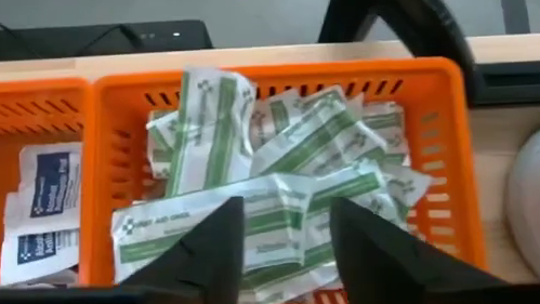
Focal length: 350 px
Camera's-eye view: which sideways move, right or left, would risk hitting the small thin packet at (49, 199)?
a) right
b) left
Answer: b)
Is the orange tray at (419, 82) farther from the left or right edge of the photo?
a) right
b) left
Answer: b)
